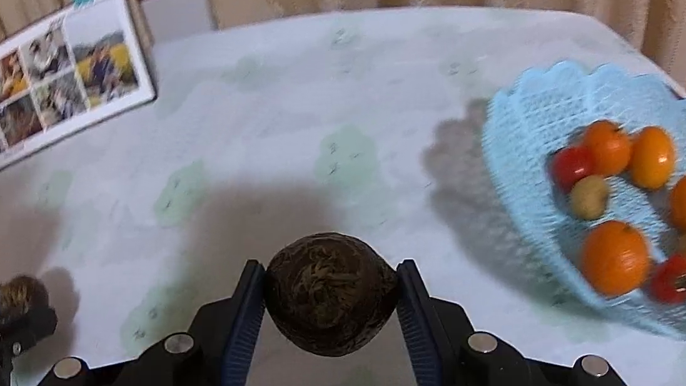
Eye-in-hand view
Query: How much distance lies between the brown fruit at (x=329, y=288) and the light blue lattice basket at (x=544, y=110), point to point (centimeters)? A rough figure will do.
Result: Looks like 21 cm.
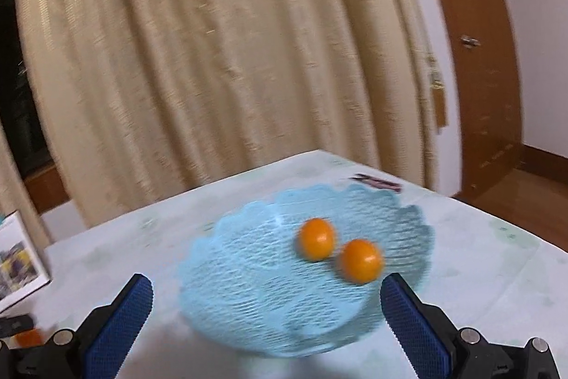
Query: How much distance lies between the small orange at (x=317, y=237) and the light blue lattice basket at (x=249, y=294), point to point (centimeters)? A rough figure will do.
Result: Looks like 8 cm.
